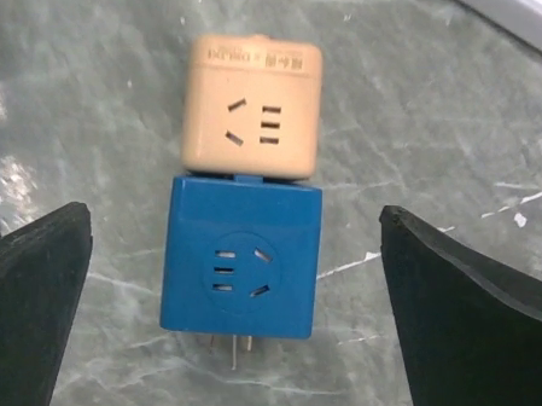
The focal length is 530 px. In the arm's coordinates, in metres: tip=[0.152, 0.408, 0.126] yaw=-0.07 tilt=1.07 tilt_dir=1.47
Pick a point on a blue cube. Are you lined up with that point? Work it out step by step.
Blue cube: pixel (245, 220)
Going straight down, the gripper lands at: (230, 227)
Offset right in the picture ≈ 0.006 m
Offset up in the picture ≈ 0.003 m
Picture right, in the arm's axes = (cos(yaw), sin(yaw)) = (cos(-0.07), sin(-0.07)) = (0.998, -0.070)
Picture up, in the arm's axes = (-sin(yaw), cos(yaw)) = (0.070, 0.998)
Move = offset right * picture right + offset up * picture up = 0.006 * (0.998, -0.070) + 0.003 * (0.070, 0.998) = (0.006, 0.003) m
Target = tip + move = (0.152, 0.408) + (0.006, 0.003) = (0.158, 0.411) m
Distance to move = sqrt(0.006^2 + 0.003^2) = 0.007 m
Lined up (within 0.02 m)? 0.007 < 0.02, so yes
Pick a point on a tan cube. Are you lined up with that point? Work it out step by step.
Tan cube: pixel (256, 74)
Going straight down, the gripper lands at: (230, 227)
Offset right in the picture ≈ 0.011 m
Offset up in the picture ≈ 0.063 m
Picture right, in the arm's axes = (cos(yaw), sin(yaw)) = (cos(-0.07), sin(-0.07)) = (0.998, -0.070)
Picture up, in the arm's axes = (-sin(yaw), cos(yaw)) = (0.070, 0.998)
Move = offset right * picture right + offset up * picture up = 0.011 * (0.998, -0.070) + 0.063 * (0.070, 0.998) = (0.015, 0.062) m
Target = tip + move = (0.152, 0.408) + (0.015, 0.062) = (0.167, 0.470) m
Distance to move = sqrt(0.015^2 + 0.062^2) = 0.064 m
Lined up (within 0.02 m)? 0.064 >= 0.02, so no
